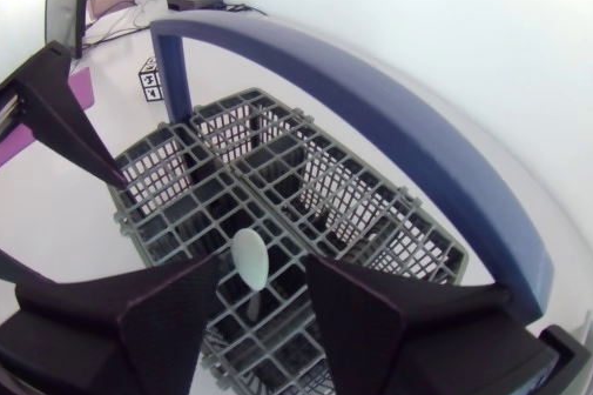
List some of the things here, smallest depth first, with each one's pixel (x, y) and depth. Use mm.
- white spoon: [249, 254]; 106 mm
- black and white cube: [148, 75]; 379 mm

